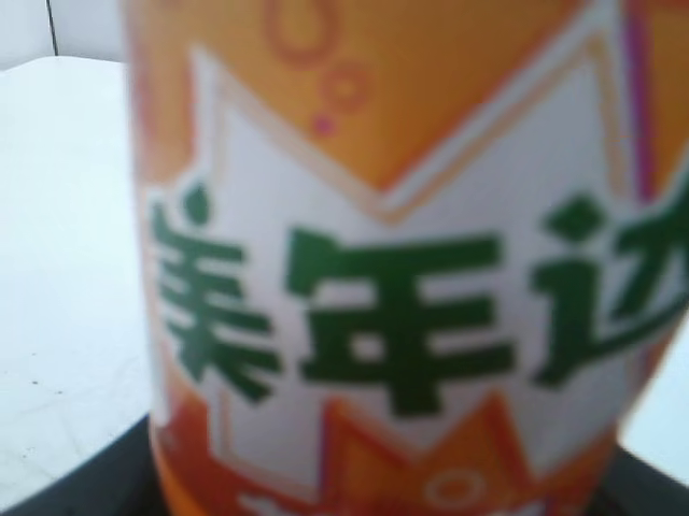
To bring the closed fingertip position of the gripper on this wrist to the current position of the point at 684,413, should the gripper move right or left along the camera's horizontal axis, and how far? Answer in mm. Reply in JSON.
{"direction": "right", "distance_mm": 131}

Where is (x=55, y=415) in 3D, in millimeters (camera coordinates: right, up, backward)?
(-98, -59, -181)

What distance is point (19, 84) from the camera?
49.5 centimetres

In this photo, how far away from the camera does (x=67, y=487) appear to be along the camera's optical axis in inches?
2.86

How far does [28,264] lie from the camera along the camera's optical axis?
25.3 centimetres

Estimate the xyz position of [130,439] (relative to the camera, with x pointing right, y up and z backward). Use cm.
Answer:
(-3.4, -3.2, -8.6)

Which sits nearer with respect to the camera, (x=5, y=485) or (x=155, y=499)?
(x=155, y=499)

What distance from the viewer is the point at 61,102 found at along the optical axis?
463 mm

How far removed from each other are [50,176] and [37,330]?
154 mm

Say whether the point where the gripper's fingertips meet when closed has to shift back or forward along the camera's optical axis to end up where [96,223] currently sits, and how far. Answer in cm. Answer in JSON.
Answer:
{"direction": "forward", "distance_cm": 17.3}

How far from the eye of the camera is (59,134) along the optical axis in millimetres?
399

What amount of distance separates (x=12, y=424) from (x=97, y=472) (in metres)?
0.127

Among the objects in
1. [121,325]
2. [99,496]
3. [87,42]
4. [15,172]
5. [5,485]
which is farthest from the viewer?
[87,42]

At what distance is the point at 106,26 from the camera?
1.988 ft

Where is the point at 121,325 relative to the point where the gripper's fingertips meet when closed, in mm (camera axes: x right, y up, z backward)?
(-96, 0, -103)

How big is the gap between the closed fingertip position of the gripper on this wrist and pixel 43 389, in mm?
132

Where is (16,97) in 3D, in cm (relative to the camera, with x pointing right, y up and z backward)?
(-28.2, 12.4, -46.0)

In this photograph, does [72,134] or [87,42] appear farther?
[87,42]

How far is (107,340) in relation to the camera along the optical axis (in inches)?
8.45

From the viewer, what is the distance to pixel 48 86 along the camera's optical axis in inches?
19.62

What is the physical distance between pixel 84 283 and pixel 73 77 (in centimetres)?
37.0

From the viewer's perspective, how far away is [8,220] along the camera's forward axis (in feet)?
0.931

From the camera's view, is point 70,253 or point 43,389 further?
point 70,253

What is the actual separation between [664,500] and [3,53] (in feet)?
2.163

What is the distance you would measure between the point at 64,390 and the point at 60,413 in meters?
0.011

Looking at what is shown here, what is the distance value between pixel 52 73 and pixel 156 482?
1.864 ft

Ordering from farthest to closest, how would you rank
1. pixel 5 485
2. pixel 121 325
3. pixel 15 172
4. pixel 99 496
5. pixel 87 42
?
pixel 87 42 > pixel 15 172 > pixel 121 325 > pixel 5 485 > pixel 99 496
